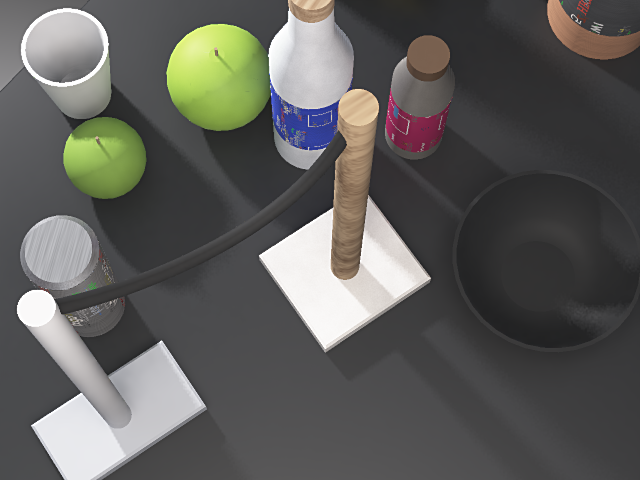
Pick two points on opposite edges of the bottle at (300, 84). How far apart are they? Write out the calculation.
True size ≈ 5.8 cm
Endpoints: (270, 84), (351, 84)
Size in the image = 351 - 270 = 81 px
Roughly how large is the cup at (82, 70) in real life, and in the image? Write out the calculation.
True size ≈ 8.9 cm
Endpoints: (39, 17), (108, 101)
Size in the image = sqrt((108 - 39)^2 + (101 - 17)^2) = 109 px
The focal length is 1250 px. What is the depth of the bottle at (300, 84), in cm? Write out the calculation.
Distance = focal length * true size / size in the image = 1250 * 5.8 / 81 = 89.5 cm
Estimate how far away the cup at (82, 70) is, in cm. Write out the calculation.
Distance = focal length * true size / size in the image = 1250 * 8.9 / 109 = 102.1 cm
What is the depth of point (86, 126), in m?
0.95
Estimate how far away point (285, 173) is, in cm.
100.2
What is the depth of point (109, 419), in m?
0.89
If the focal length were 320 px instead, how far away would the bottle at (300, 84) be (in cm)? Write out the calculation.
Distance = focal length * true size / size in the image = 320 * 5.8 / 81 = 22.9 cm
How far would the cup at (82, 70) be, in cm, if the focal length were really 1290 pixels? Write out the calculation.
Distance = focal length * true size / size in the image = 1290 * 8.9 / 109 = 105.3 cm
